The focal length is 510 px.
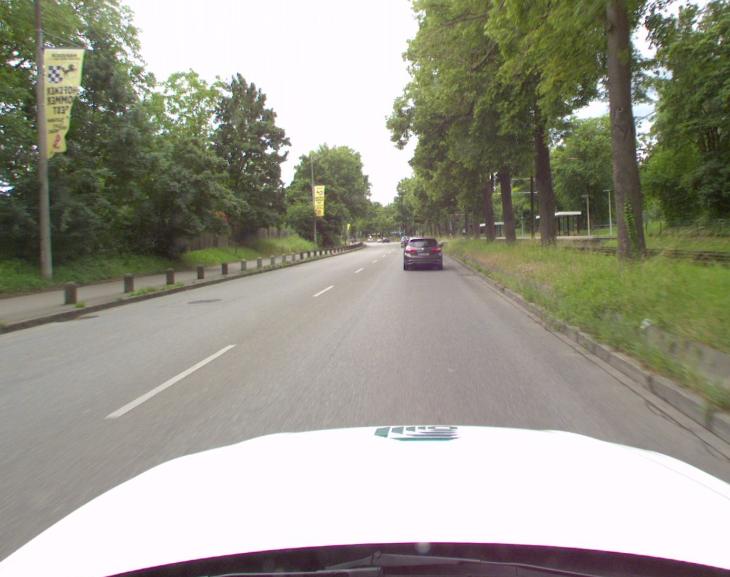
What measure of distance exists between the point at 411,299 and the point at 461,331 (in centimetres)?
424

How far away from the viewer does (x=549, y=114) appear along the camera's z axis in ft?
46.3

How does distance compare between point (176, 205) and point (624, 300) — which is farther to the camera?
point (176, 205)

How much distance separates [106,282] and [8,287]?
4253 millimetres

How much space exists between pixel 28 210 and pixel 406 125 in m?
13.4

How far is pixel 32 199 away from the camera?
18.0 metres

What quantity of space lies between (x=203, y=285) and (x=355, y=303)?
9.36 meters

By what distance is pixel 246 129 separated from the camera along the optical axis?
39.1 meters

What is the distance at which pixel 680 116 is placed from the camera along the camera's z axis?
101 ft

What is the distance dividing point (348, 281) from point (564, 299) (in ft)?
32.2

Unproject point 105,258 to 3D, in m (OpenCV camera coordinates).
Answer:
(-10.65, -1.29, 22.23)

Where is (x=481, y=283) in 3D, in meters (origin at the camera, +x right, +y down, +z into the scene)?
(3.70, -0.17, 15.84)

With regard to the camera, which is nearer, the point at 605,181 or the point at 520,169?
the point at 520,169

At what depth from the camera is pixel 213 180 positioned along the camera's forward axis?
27.1 meters

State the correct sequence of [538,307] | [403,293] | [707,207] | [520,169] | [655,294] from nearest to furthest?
[655,294] < [538,307] < [403,293] < [520,169] < [707,207]

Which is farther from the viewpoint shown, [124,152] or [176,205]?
[176,205]

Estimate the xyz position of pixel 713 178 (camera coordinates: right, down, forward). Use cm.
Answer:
(2099, -646, 2845)

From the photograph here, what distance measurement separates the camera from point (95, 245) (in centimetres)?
2214

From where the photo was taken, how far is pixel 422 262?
21800 mm

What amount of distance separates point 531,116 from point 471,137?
234 centimetres

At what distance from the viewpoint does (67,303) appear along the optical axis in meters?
13.1

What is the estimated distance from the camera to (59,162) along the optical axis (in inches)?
671

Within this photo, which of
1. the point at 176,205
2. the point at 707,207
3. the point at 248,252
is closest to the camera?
the point at 176,205
